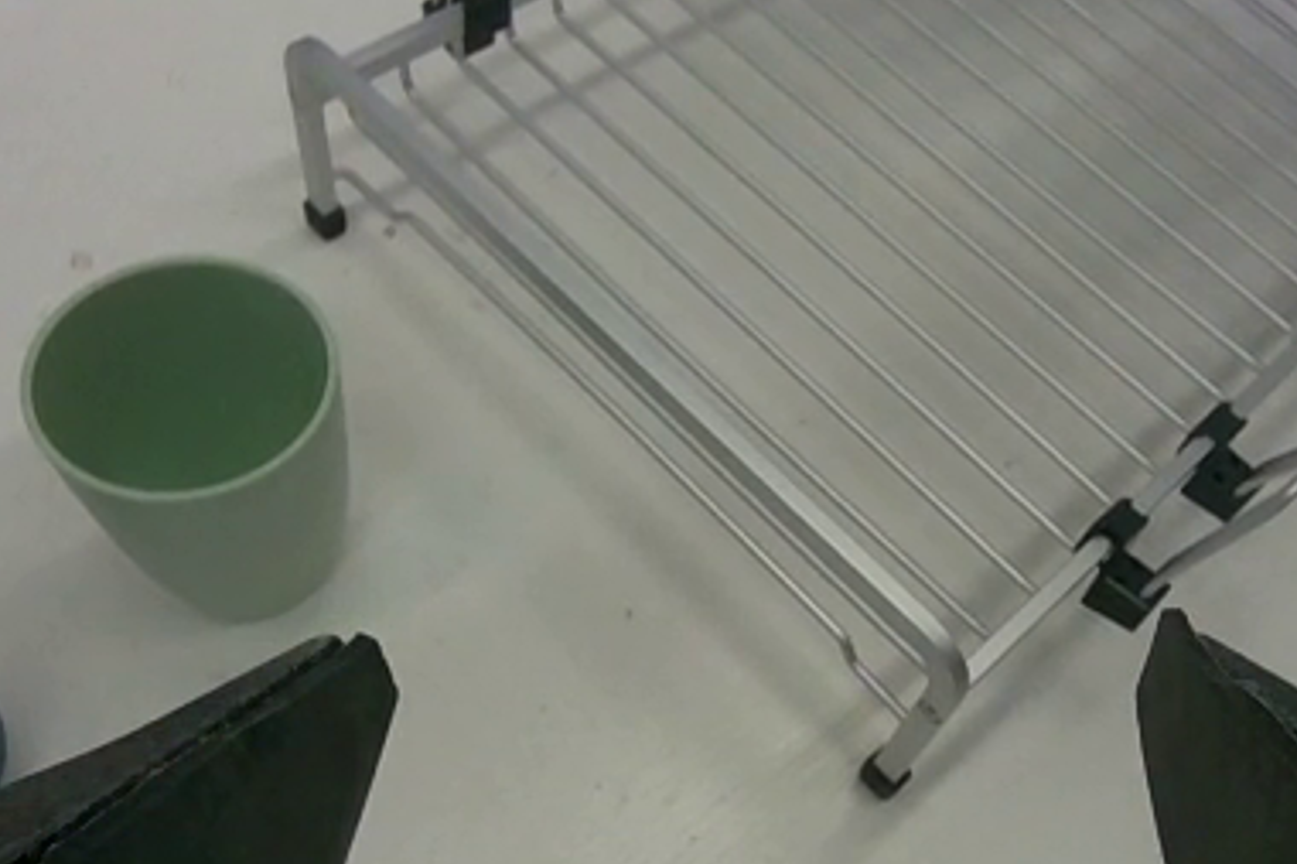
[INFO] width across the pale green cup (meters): 0.08
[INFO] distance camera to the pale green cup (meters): 0.39
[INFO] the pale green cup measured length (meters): 0.11
